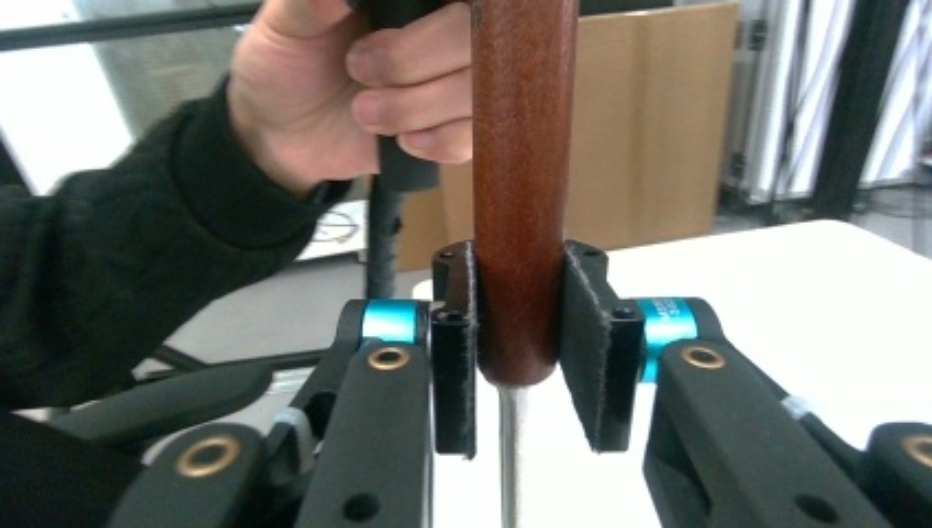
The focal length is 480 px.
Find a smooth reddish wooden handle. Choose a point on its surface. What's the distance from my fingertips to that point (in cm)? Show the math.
Where the fingertips would meet: at (502, 300), depth ≈ 11.2 cm
Smooth reddish wooden handle: at (522, 27), depth ≈ 8.0 cm
Forward = object depth - fingertip depth = 8.0 - 11.2 = -3.2 cm
Right of the fingertips ≈ 0.1 cm
Down from the fingertips ≈ -4.8 cm
Straight-line distance = √(forward² + right² + down²) = √((-3.2)² + 0.1² + (-4.8)²) = 5.8 cm
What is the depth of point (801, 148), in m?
1.573
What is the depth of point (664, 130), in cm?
184.7
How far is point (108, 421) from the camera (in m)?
0.443
